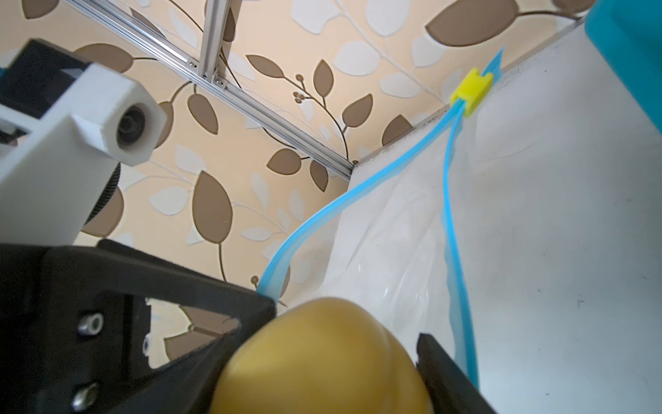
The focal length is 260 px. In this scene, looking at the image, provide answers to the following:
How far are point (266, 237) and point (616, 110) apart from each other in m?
0.582

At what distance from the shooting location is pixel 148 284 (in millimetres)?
97

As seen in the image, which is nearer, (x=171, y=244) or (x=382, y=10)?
(x=382, y=10)

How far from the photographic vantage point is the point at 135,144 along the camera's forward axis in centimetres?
12.3

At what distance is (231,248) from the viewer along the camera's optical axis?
569 millimetres

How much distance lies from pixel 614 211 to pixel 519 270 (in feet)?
0.281

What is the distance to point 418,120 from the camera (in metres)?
0.554

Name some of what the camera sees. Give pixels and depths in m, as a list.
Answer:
- tan potato (322,378): 0.068 m

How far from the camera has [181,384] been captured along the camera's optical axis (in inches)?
2.89

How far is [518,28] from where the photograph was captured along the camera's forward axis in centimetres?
37.0

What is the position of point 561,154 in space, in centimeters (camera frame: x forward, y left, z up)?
(27.6, -24.1, 5.2)

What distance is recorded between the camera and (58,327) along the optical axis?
82 mm

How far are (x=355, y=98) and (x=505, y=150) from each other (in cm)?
31.4

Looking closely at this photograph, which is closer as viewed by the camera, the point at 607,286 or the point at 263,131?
the point at 607,286

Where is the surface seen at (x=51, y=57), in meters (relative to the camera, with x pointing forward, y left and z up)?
(0.102, 0.113, 0.056)

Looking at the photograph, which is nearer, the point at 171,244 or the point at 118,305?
the point at 118,305

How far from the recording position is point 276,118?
2.186ft

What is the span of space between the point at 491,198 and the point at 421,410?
1.017 feet
